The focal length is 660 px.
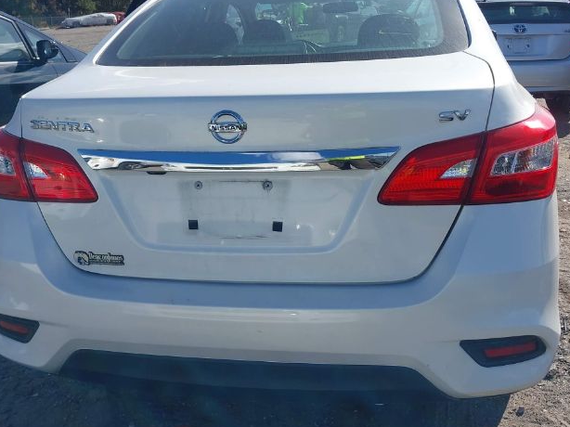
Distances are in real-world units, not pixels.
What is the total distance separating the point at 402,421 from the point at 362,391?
0.72m

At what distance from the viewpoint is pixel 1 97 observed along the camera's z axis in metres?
5.09

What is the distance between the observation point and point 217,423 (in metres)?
2.65

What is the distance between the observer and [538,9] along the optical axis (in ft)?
23.8

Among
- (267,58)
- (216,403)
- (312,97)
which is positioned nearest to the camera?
(312,97)

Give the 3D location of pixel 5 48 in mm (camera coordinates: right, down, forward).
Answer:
(-2282, -1344, 5349)

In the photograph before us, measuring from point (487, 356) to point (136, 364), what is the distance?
1.10 metres

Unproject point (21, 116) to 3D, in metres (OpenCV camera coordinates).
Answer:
(-0.86, -0.32, 2.15)

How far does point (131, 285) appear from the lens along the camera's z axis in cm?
206

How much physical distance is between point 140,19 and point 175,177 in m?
1.18

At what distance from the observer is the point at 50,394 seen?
9.37 ft

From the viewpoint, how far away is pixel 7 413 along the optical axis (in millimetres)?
2725

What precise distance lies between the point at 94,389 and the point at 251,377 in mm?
1113

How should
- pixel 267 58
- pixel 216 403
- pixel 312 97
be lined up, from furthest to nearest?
1. pixel 216 403
2. pixel 267 58
3. pixel 312 97

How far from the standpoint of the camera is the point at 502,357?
200cm

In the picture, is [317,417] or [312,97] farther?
[317,417]

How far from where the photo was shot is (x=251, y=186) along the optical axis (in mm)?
1955

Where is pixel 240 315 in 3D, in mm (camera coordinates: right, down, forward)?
(-130, 300, 1972)

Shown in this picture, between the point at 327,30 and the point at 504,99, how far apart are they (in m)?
0.94

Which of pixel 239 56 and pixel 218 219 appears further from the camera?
pixel 239 56

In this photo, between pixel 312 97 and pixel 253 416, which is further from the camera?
pixel 253 416

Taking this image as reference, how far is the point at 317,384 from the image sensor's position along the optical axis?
79.7 inches

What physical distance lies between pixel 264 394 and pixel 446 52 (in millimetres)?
1296
